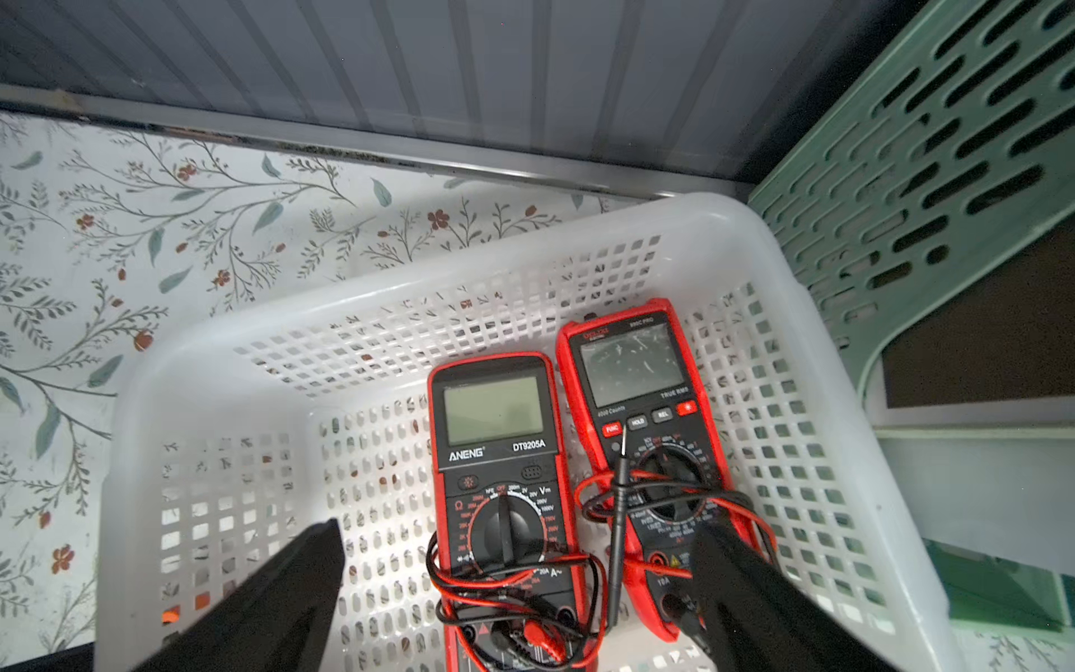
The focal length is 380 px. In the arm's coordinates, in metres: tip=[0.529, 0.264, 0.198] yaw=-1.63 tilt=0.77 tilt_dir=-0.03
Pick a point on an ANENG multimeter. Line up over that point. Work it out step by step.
ANENG multimeter: pixel (499, 465)
Where the gripper would land: (531, 494)
Error right in the image ≈ -0.020 m
Error up in the image ≈ 0.017 m
Image right, in the arm's axes = (cos(yaw), sin(yaw)) = (cos(-1.63), sin(-1.63)) = (-0.059, -0.998)
Image up, in the arm's axes = (-sin(yaw), cos(yaw)) = (0.998, -0.059)
Move = error right * image right + error up * image up = -0.020 * (-0.059, -0.998) + 0.017 * (0.998, -0.059) = (0.018, 0.019) m
Target = tip + move = (0.529, 0.264) + (0.018, 0.019) = (0.547, 0.283) m
Distance to move = sqrt(0.018^2 + 0.019^2) = 0.026 m
Lined up before moving (within 0.02 m)? 0.026 >= 0.02, so no
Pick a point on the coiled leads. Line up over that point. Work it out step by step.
Coiled leads: pixel (513, 591)
Where the gripper would land: (531, 494)
Error right in the image ≈ -0.009 m
Error up in the image ≈ -0.049 m
Image right, in the arm's axes = (cos(yaw), sin(yaw)) = (cos(-1.63), sin(-1.63)) = (-0.059, -0.998)
Image up, in the arm's axes = (-sin(yaw), cos(yaw)) = (0.998, -0.059)
Move = error right * image right + error up * image up = -0.009 * (-0.059, -0.998) + (-0.049) * (0.998, -0.059) = (-0.048, 0.012) m
Target = tip + move = (0.529, 0.264) + (-0.048, 0.012) = (0.481, 0.276) m
Distance to move = sqrt((-0.048)^2 + 0.012^2) = 0.049 m
Lined up before moving (within 0.02 m)? 0.049 >= 0.02, so no
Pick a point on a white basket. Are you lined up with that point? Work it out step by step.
White basket: pixel (406, 279)
Where the gripper would land: (531, 494)
Error right in the image ≈ -0.065 m
Error up in the image ≈ 0.104 m
Image right, in the arm's axes = (cos(yaw), sin(yaw)) = (cos(-1.63), sin(-1.63)) = (-0.059, -0.998)
Image up, in the arm's axes = (-sin(yaw), cos(yaw)) = (0.998, -0.059)
Move = error right * image right + error up * image up = -0.065 * (-0.059, -0.998) + 0.104 * (0.998, -0.059) = (0.108, 0.059) m
Target = tip + move = (0.529, 0.264) + (0.108, 0.059) = (0.637, 0.323) m
Distance to move = sqrt(0.108^2 + 0.059^2) = 0.123 m
Lined up (within 0.02 m)? 0.123 >= 0.02, so no
